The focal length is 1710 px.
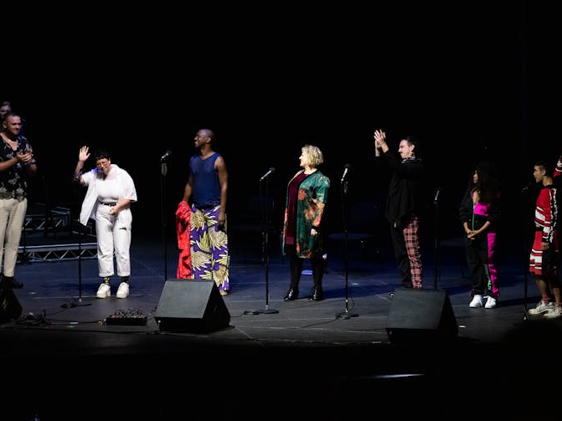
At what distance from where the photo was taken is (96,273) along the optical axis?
20067 mm

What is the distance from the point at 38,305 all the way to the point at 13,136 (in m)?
1.75

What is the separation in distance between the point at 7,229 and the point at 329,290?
3449 mm

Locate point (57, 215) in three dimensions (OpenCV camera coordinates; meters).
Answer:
(-3.22, 0.07, 24.65)

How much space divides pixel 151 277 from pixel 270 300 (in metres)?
3.12

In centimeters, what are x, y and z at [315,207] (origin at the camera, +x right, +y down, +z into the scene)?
(33, -2, 1646)

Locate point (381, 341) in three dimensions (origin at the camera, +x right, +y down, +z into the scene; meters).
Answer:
(0.78, 1.01, 13.20)

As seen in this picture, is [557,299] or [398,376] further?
[557,299]

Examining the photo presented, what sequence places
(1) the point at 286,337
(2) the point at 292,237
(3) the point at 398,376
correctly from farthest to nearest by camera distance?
(2) the point at 292,237
(1) the point at 286,337
(3) the point at 398,376

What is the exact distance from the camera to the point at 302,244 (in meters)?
16.4

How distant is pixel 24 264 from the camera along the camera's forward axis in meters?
21.3

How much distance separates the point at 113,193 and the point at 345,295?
8.35ft

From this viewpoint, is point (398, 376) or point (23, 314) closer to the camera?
point (398, 376)

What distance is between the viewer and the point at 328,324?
14610mm

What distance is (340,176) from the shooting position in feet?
92.7

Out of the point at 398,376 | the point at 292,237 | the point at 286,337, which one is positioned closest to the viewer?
the point at 398,376

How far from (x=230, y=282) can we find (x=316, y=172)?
294 centimetres

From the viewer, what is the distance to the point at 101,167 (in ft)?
55.3

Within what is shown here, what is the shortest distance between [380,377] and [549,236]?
5123mm

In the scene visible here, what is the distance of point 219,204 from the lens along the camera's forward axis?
55.7 ft

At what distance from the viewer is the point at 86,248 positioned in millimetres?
22373

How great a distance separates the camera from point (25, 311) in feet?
51.5

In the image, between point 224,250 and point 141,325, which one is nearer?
point 141,325
